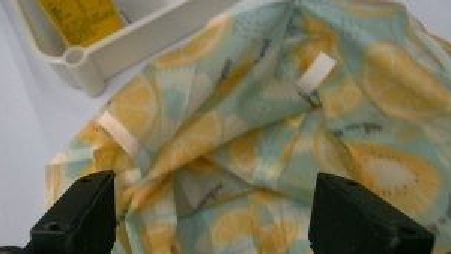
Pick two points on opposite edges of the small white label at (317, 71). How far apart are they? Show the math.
True span ≈ 2.3 cm
Endpoints: (302, 91), (329, 56)
Apparent span = √((329 - 302)² + (91 - 56)²) = 44 px
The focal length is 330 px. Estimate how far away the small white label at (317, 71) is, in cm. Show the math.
Depth = focal length · true span / apparent span = 330 · 2.3 / 44 = 17.2 cm
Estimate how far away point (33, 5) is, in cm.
27.2
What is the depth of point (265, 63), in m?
0.18
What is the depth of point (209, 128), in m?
0.17
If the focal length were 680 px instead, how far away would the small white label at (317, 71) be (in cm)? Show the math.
Depth = focal length · true span / apparent span = 680 · 2.3 / 44 = 35.5 cm
